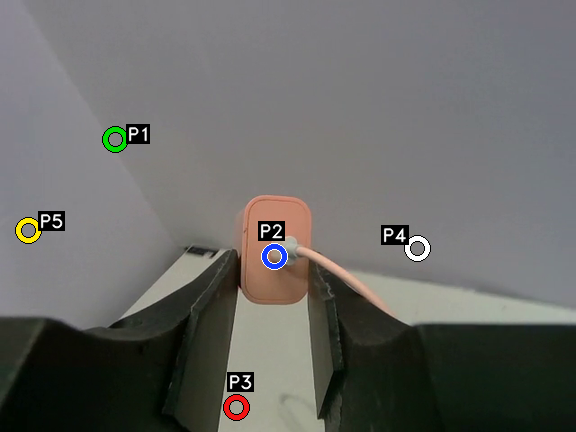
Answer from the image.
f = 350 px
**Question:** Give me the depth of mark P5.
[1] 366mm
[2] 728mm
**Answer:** [2]

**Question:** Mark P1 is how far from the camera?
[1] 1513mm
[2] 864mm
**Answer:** [2]

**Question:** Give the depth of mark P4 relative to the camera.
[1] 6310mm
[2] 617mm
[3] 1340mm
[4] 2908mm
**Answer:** [2]

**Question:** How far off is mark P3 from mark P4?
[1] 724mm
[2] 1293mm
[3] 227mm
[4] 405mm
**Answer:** [4]

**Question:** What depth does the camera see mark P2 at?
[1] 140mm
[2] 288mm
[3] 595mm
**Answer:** [1]

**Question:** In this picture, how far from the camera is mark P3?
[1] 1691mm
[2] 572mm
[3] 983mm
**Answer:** [2]

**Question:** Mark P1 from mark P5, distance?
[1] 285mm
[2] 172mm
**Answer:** [1]

